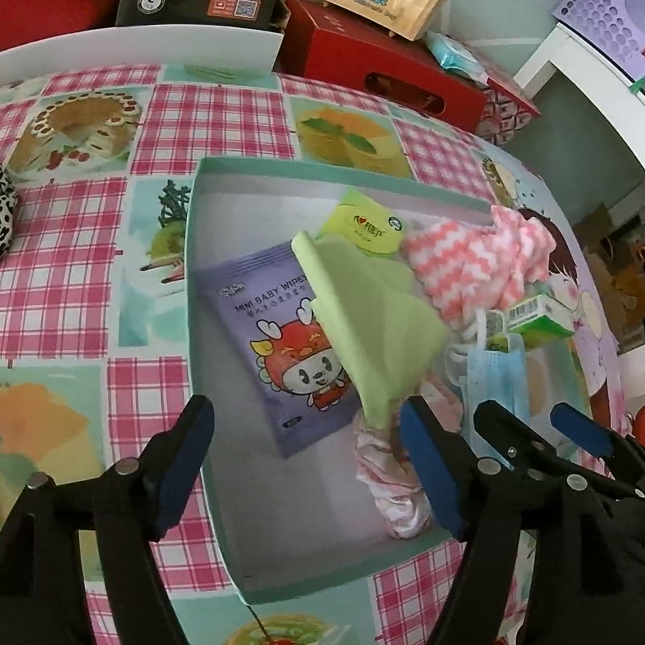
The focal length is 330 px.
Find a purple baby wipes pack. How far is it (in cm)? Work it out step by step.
Position in the image: (263, 294)
Endpoints: (240, 258), (328, 434)
Size in the image = √((328 − 240)² + (434 − 258)²) = 197 px
Physical size ≈ 9.9 cm
Distance from the camera = focal length × physical size / size in the image = 330 × 9.9 / 197 = 16.6 cm
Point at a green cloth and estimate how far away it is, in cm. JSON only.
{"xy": [385, 336], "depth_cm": 14.8}
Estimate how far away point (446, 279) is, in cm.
22.3
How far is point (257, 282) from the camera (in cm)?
16.4
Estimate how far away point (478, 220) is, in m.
0.270
